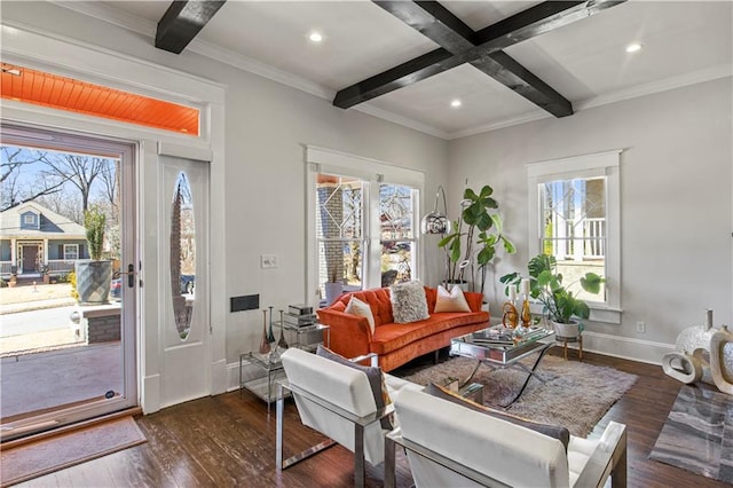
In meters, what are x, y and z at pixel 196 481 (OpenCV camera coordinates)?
(-0.97, 1.36, 2.18)

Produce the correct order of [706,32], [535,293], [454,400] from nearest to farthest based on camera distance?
[454,400] < [706,32] < [535,293]

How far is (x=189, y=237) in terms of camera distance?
3.32 meters

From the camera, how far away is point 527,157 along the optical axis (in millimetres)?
5262

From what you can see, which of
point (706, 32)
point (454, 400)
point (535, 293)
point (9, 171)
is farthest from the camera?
point (535, 293)

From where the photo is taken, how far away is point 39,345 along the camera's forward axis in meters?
2.77

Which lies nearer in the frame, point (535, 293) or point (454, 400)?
point (454, 400)

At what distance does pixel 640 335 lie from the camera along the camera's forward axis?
4387 mm

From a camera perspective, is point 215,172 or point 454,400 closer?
point 454,400

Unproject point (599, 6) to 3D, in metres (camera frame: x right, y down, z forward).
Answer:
(1.55, -1.58, 2.54)

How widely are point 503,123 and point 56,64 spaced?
496cm

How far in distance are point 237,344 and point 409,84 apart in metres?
3.02

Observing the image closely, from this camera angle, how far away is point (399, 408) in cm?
155

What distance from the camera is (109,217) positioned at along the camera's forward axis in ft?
9.84

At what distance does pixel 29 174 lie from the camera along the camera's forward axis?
105 inches

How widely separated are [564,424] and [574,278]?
8.43ft

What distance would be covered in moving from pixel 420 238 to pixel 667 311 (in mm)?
3027

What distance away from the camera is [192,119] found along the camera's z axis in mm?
3369

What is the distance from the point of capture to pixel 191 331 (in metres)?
3.31

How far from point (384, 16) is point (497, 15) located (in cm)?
86

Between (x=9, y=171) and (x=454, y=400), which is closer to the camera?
(x=454, y=400)

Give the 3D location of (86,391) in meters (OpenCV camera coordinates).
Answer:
(-2.13, 1.12, 2.90)

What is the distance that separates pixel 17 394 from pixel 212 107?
8.50 ft
